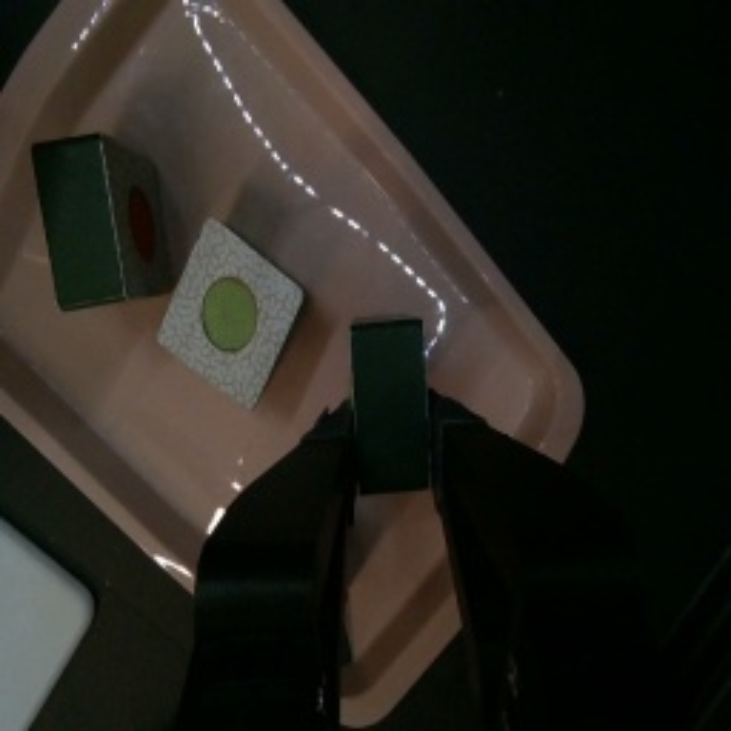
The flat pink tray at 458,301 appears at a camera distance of 6.9 in.
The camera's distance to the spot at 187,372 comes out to 6.8 in.
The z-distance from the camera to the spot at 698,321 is 7.4 in.
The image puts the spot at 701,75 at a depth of 6.9 in.
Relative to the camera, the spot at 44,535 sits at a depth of 6.9 in.
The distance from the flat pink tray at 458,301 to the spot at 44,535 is 7.0 in.
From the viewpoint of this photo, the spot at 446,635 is 6.9 in away.
